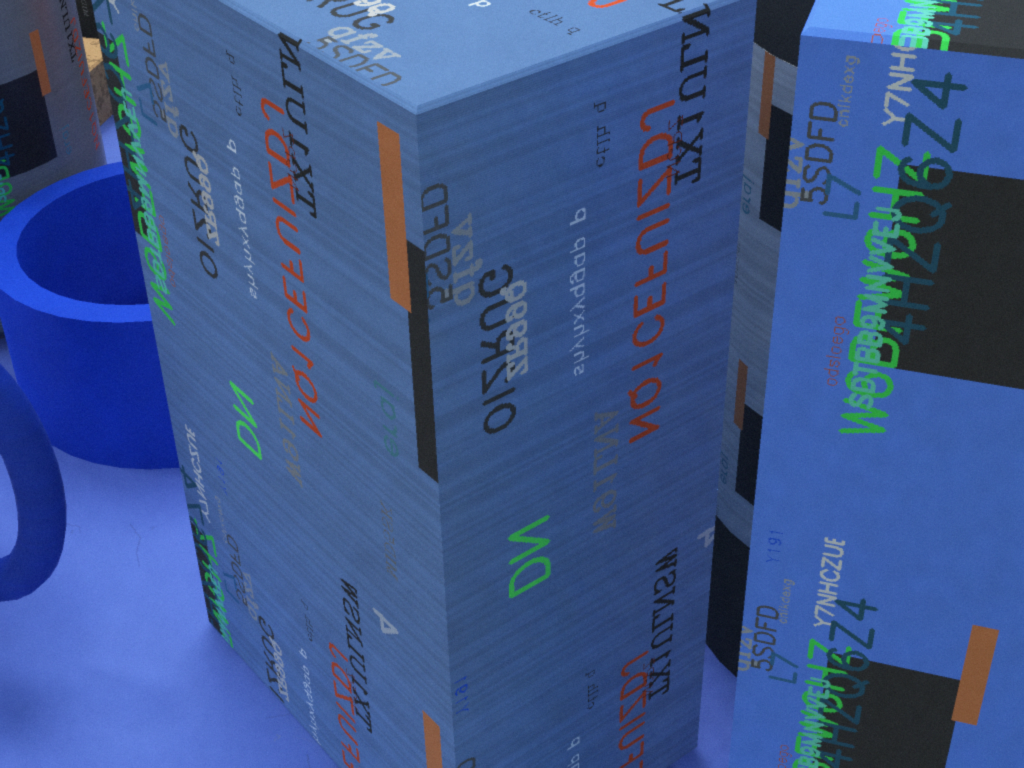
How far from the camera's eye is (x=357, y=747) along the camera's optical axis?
313 mm

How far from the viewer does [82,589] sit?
1.230ft

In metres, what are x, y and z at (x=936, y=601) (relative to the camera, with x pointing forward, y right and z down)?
(0.216, 0.060, 0.031)

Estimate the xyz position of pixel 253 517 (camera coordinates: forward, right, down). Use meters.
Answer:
(0.310, -0.053, 0.027)

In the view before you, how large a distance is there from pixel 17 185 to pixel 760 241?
0.245m

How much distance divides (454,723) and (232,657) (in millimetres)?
104

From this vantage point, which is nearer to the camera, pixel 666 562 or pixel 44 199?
pixel 666 562

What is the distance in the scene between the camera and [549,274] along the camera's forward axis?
0.229 m

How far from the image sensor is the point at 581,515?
26.3 centimetres

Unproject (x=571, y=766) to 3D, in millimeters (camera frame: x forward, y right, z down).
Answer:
(300, 12, 76)

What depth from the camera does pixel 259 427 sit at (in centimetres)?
28.7

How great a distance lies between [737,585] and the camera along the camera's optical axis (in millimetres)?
333

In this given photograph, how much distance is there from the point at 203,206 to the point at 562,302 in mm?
73

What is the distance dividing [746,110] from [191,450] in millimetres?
147

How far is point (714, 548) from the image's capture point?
13.31 inches

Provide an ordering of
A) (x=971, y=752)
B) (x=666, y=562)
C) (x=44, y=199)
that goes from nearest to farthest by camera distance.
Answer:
(x=971, y=752)
(x=666, y=562)
(x=44, y=199)

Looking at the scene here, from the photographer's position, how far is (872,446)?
0.670ft

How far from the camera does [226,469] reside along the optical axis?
12.27 inches

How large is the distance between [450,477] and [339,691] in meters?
0.090

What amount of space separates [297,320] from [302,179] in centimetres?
3.0

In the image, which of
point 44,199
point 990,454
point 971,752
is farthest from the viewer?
point 44,199

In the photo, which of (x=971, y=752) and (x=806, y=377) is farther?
(x=971, y=752)
